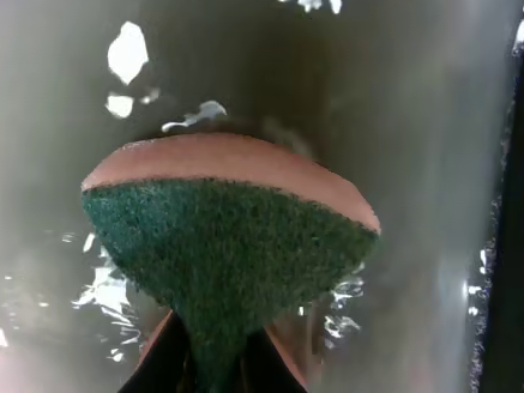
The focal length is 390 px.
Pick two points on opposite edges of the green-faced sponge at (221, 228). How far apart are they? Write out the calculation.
True size ≈ 4.7 cm
Edge pixels: (141, 141), (293, 307)
Size in pixels = √((293 − 141)² + (307 − 141)²) = 225 px
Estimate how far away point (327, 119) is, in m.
0.09
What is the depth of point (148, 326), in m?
0.11
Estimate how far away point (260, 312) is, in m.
0.07
